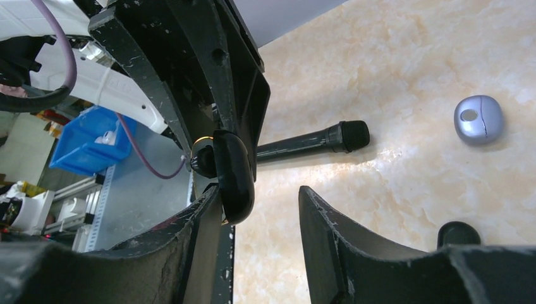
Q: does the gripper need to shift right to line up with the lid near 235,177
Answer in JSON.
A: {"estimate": false}
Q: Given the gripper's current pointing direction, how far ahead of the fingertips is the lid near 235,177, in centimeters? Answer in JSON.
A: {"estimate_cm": 0.6}
